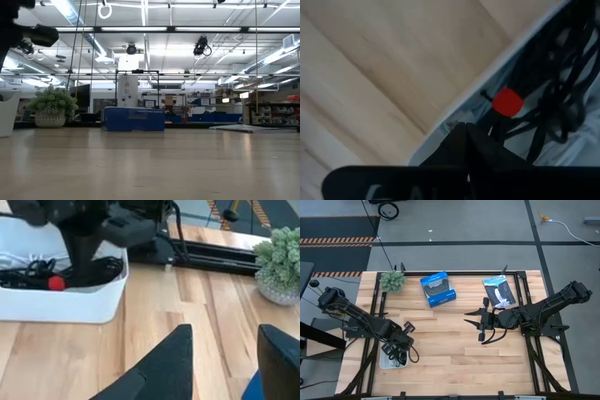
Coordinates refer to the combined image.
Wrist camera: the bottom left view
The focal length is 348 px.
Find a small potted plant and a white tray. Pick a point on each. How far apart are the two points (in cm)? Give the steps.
Small potted plant: pixel (296, 264), depth: about 57.5 cm
White tray: pixel (49, 302), depth: about 44.1 cm
Gap in the image plane: about 35.7 cm
Depth gap = 57.5 - 44.1 = 13.4 cm
Total distance = sqrt(gap in the image plane^2 + depth gap^2) = sqrt(35.7^2 + 13.4^2) = 38.1 cm
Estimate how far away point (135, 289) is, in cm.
58.1
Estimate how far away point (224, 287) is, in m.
0.657
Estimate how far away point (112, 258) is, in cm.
51.3
